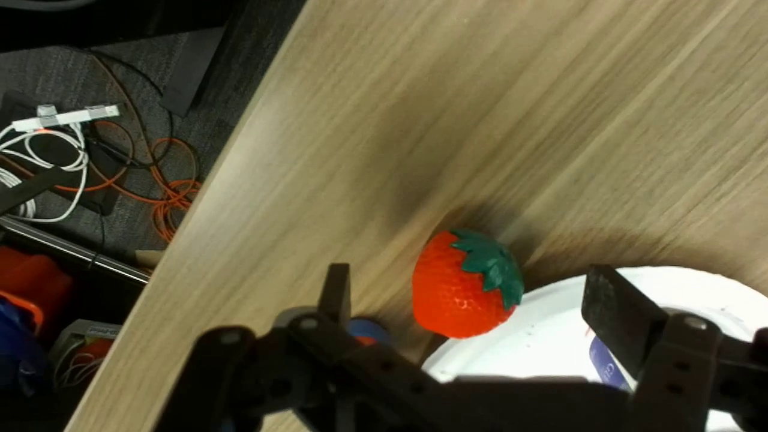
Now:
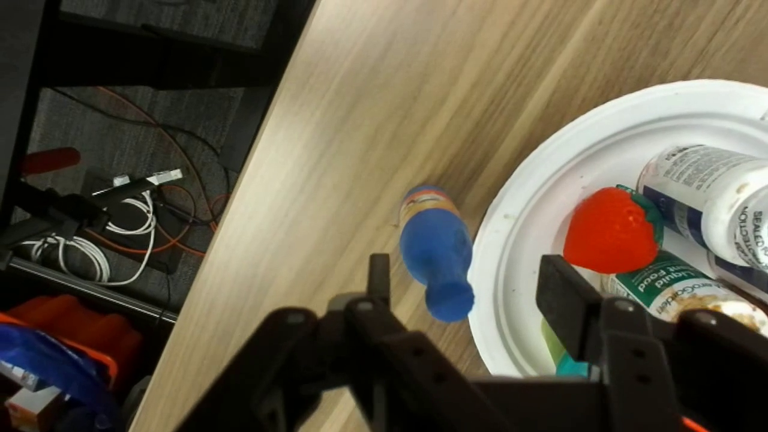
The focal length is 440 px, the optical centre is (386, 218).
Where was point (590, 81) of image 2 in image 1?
[555, 237]
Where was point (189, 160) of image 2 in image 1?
[128, 96]
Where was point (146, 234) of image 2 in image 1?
[77, 171]
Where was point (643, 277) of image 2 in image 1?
out of view
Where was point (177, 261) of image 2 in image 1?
[112, 203]
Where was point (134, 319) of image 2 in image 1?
[64, 262]
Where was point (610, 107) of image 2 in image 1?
[570, 285]
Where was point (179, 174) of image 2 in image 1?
[115, 111]
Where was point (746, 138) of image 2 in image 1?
hidden
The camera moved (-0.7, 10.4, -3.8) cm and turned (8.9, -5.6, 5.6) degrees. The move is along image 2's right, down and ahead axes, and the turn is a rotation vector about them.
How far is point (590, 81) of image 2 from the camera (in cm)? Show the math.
In image 1: (555, 237)
Lens distortion: small
Corrected for the turn = (555, 237) rotated by (-8.9, 5.6, -5.6) degrees = (614, 289)
Parallax in y = 289 - 81 = 208 px
Pixels from centre = 289 - 218 = 71 px
Depth = (focal length * move down - pixels from centre * move ahead) / parallax = (440 * 10.4 - 71 * (-3.8)) / 208 = (4576 - (-269.8)) / 208 = 4845.8 / 208 = 23.3 cm
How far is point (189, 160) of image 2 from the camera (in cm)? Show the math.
In image 1: (128, 96)
Lens distortion: small
Corrected for the turn = (128, 96) rotated by (-8.9, 5.6, -5.6) degrees = (182, 193)
Parallax in y = 193 - 160 = 33 px
Pixels from centre = 193 - 218 = -25 px
Depth = (focal length * move down - pixels from centre * move ahead) / parallax = (440 * 10.4 - (-25) * (-3.8)) / 33 = (4576 - 95) / 33 = 4481 / 33 = 135.8 cm
